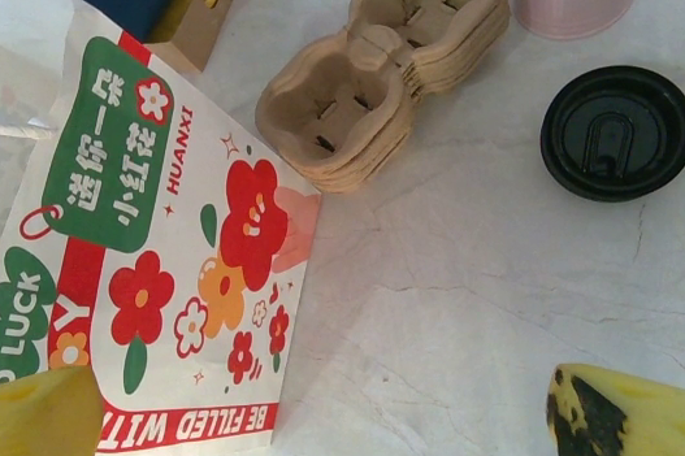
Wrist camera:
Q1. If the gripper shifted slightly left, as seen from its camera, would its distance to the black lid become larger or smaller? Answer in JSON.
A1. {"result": "larger"}

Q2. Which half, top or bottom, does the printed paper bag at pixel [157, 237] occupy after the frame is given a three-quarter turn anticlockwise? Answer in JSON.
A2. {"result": "top"}

